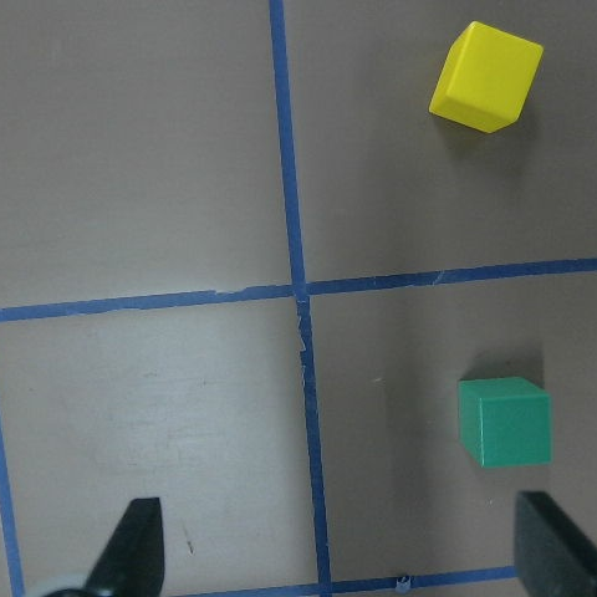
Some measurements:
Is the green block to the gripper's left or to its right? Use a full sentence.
To center on the green block, the arm must translate right.

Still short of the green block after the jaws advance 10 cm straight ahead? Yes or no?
Yes

